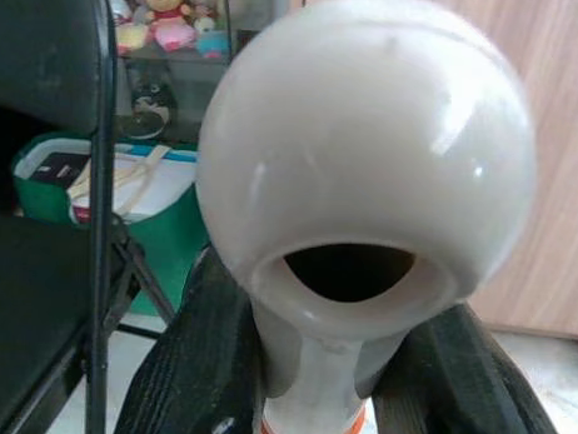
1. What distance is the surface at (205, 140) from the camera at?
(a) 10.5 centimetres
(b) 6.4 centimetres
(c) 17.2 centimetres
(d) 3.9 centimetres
b
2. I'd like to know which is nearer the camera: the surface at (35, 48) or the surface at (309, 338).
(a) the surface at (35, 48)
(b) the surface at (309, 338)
b
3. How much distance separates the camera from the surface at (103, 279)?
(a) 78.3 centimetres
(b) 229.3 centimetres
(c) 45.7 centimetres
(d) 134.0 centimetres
c
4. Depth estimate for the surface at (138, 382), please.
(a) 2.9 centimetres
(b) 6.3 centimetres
b
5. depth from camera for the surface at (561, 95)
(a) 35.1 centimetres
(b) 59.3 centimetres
b
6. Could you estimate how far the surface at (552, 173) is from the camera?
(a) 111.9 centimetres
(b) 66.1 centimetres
b
